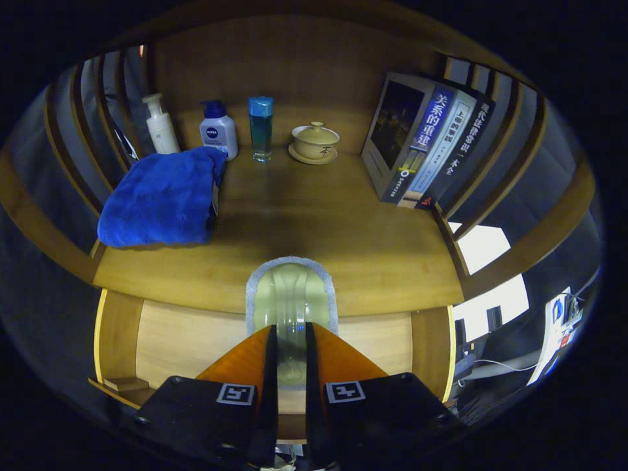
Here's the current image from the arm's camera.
> Say which is more distant from the camera: the drawer at (181, 340) or pixel (165, 183).
the drawer at (181, 340)
> Could you estimate how far pixel (370, 124) is from the camera? Report lengths in m. A rough figure will do.
0.38 metres
> How far is the saucer at (314, 161) from me, looking through this camera? Report lengths in m. A rough figure will do.
0.37 metres
